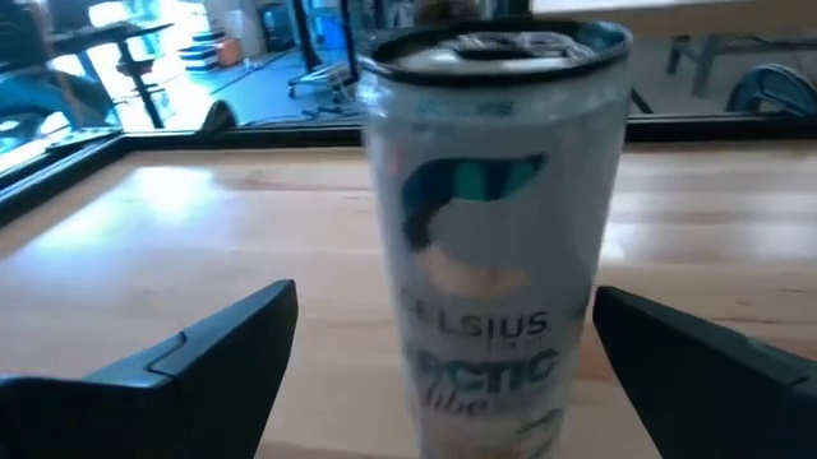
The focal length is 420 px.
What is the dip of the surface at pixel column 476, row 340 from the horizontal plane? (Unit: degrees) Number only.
86
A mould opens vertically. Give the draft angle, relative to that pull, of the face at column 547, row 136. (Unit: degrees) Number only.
6
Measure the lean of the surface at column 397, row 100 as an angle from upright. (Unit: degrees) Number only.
17
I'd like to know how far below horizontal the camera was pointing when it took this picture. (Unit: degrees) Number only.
35
